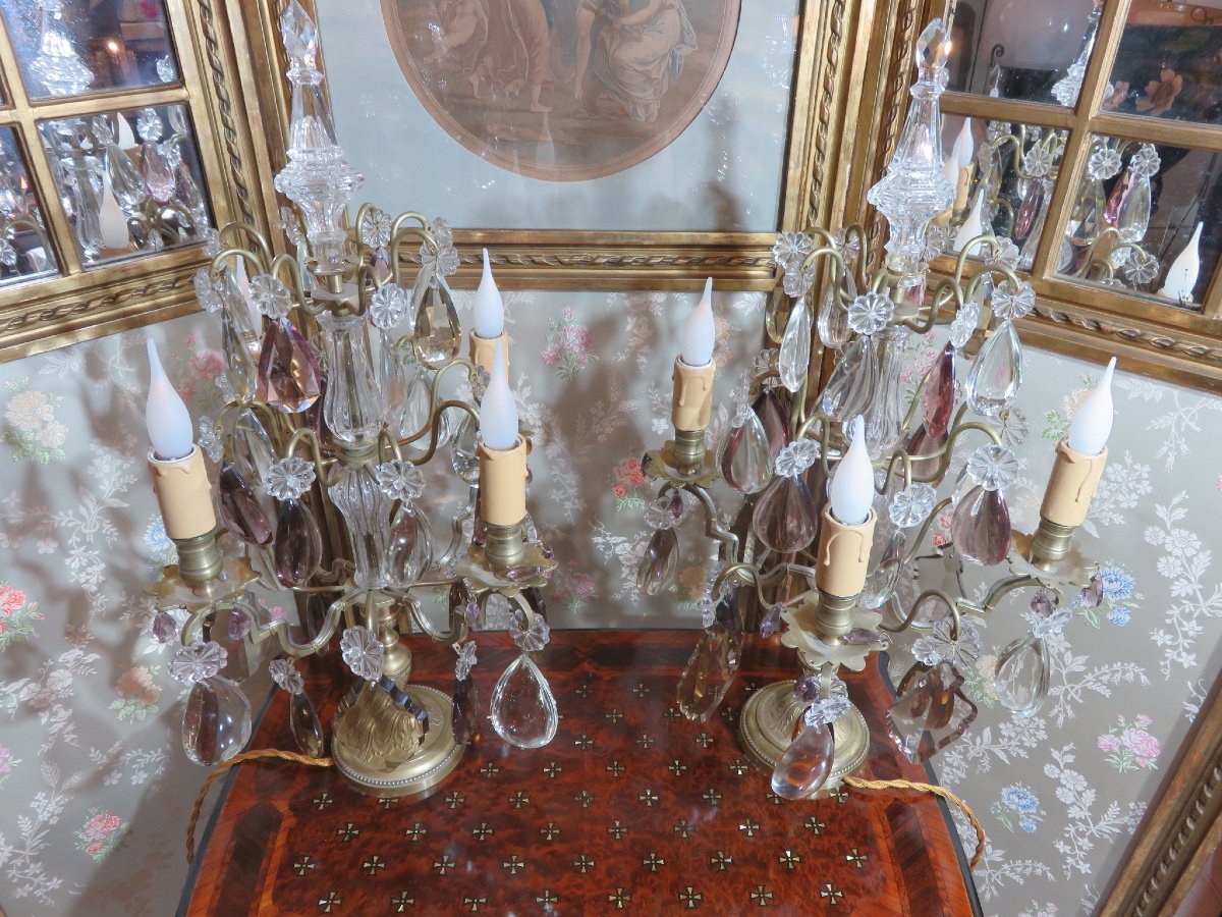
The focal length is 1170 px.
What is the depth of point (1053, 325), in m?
0.94
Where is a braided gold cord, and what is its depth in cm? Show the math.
Pixel: (238, 760)
Edges: (187, 824), (329, 758)
Apparent size = √((329 - 187)² + (824 - 758)²) = 157 px
True size ≈ 12.2 cm
Depth = focal length × true size / apparent size = 1170 × 12.2 / 157 = 90.9 cm
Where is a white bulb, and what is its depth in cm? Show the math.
Pixel: (166, 415)
Edges: (148, 338), (176, 460)
Apparent size = √((176 - 148)² + (460 - 338)²) = 125 px
True size ≈ 7.4 cm
Depth = focal length × true size / apparent size = 1170 × 7.4 / 125 = 69.3 cm
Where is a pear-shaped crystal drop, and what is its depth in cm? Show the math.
Pixel: (996, 372)
Edges: (984, 415), (1010, 323)
Apparent size = √((1010 - 984)² + (415 - 323)²) = 96 px
True size ≈ 6.3 cm
Depth = focal length × true size / apparent size = 1170 × 6.3 / 96 = 76.8 cm
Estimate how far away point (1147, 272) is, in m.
0.89
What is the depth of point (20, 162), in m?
0.85
